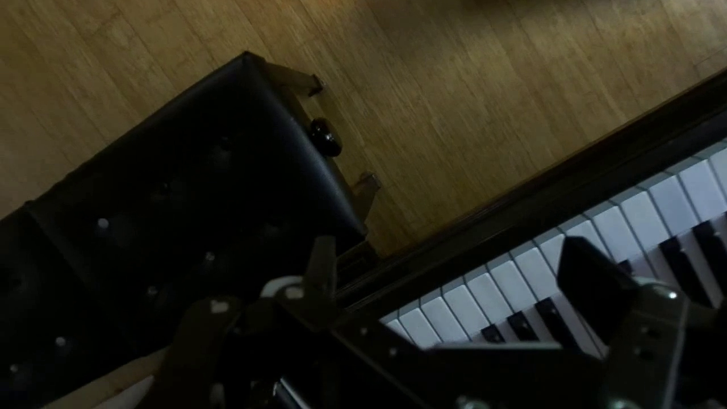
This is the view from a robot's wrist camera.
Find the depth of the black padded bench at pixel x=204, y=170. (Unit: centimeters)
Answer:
66.7 cm.
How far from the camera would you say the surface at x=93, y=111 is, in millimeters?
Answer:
1178 mm.
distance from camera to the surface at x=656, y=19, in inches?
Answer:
38.0 in.
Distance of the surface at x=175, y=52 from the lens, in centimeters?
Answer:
111.2 cm.
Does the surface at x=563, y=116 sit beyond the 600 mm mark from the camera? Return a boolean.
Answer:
True
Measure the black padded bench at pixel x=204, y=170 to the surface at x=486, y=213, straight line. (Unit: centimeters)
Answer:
45.9 cm.
